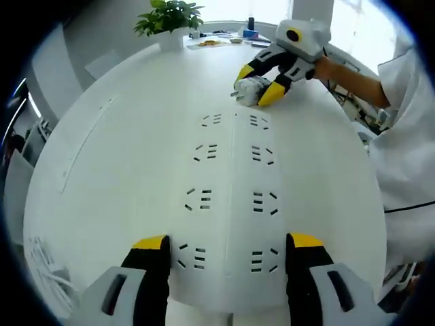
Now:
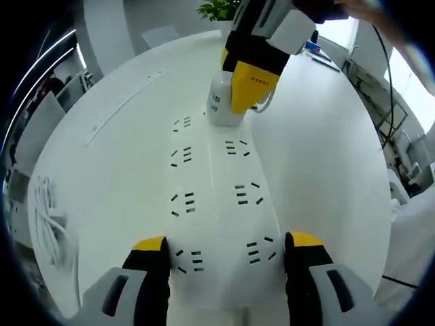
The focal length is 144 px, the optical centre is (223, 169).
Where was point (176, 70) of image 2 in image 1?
[125, 94]
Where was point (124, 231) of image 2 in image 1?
[120, 259]
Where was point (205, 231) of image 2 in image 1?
[187, 230]
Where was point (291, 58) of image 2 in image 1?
[232, 51]
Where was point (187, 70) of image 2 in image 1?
[135, 90]
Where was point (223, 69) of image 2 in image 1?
moved
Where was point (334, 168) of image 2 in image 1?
[294, 137]
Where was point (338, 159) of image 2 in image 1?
[297, 128]
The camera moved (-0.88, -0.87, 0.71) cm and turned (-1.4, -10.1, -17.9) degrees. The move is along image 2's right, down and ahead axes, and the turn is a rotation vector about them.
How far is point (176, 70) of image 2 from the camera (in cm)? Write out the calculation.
Match in image 1: (125, 94)
Lens distortion: too large to triangulate
Depth ≈ 29.2 cm
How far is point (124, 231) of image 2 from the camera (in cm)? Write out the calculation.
Match in image 1: (120, 259)
Lens distortion: too large to triangulate
Depth ≈ 11.6 cm
